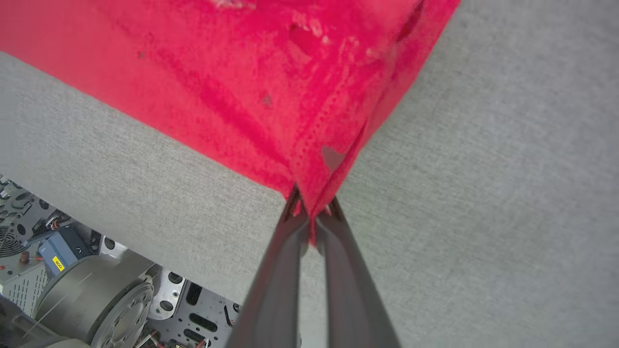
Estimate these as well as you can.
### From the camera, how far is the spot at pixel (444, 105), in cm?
roughly 11.6 centimetres

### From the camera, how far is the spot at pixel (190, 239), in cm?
roughly 16.3 centimetres

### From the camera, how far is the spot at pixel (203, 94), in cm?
roughly 12.7 centimetres

